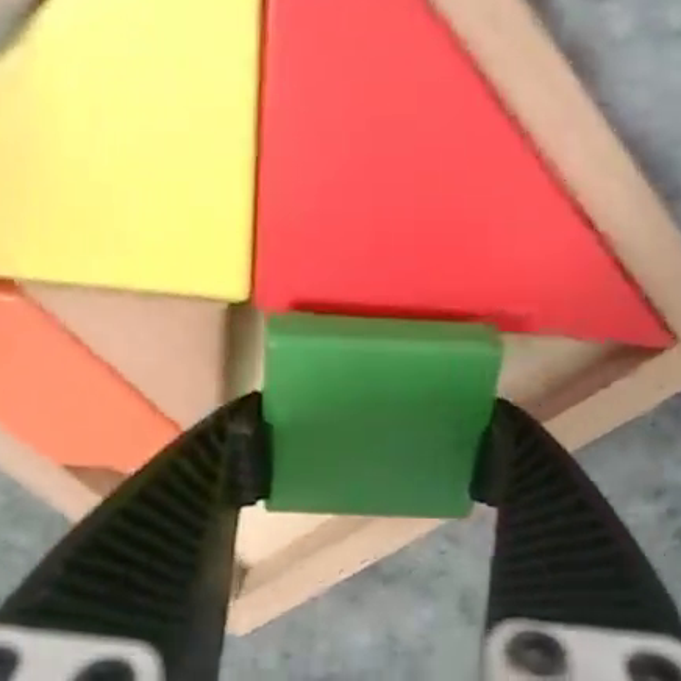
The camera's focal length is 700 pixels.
Q1. Does nudging the yellow triangle at pixel column 94, row 161 on its right side, as the camera sees it, move it closer or farther, relative to the red triangle at pixel column 410, row 203?
A1. farther

Q2. Shove the yellow triangle at pixel column 94, row 161 away from the green square at pixel column 375, row 403: does it go left or right in this picture?
A2. left

Q3. A horizontal line sweeps up the photo from the bottom edge. Which of the green square at pixel column 375, row 403 or the red triangle at pixel column 410, row 203 does it touch first?
A3. the green square

